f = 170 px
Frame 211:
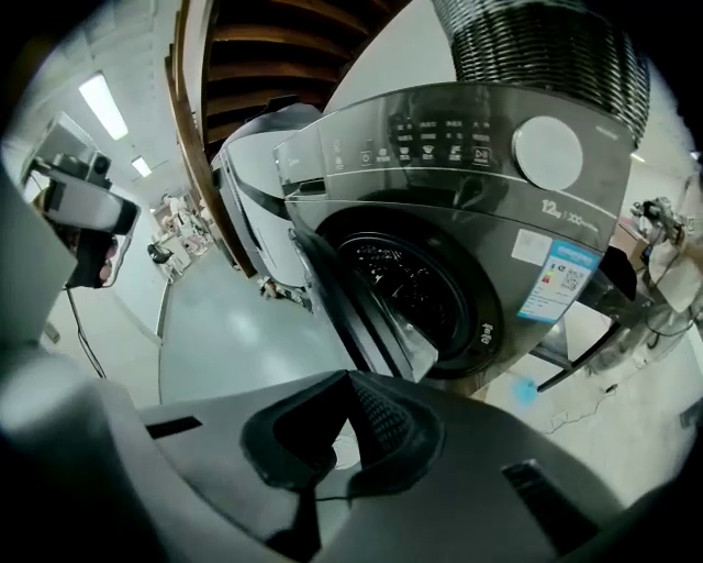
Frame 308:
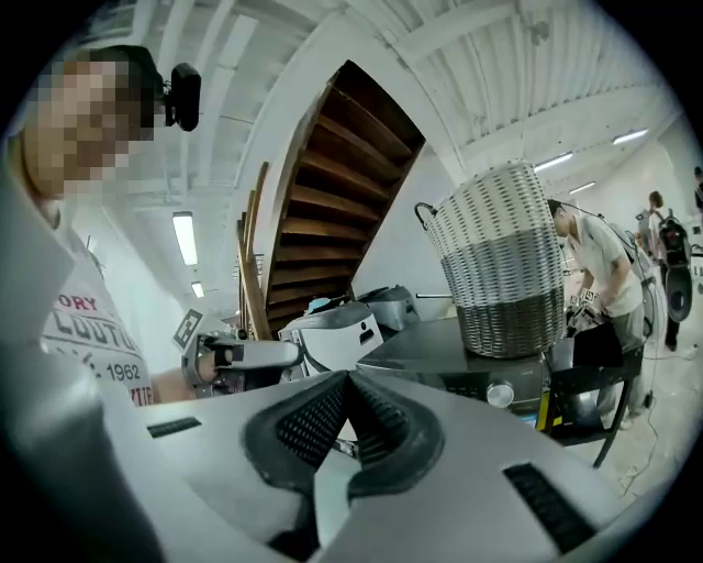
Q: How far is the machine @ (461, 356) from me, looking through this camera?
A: 39.7 centimeters
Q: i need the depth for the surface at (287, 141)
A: 95.4 centimeters
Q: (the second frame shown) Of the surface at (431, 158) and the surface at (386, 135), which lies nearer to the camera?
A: the surface at (386, 135)
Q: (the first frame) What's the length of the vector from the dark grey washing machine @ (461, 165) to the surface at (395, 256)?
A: 15.8 centimeters
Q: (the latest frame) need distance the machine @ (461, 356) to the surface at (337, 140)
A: 149.1 centimeters
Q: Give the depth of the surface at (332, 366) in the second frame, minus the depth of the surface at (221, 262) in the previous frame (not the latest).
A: -131.0 centimeters
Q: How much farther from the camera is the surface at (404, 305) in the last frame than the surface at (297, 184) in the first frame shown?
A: 123.4 centimeters
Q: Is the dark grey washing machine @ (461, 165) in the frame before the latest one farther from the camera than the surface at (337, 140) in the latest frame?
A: no
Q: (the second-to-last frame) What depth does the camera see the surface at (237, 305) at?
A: 130.0 centimeters
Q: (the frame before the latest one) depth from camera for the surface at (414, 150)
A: 14.2 centimeters
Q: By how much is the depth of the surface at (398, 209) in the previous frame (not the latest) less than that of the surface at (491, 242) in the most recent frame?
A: 9.0 centimeters
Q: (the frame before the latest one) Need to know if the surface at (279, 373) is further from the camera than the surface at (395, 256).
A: yes
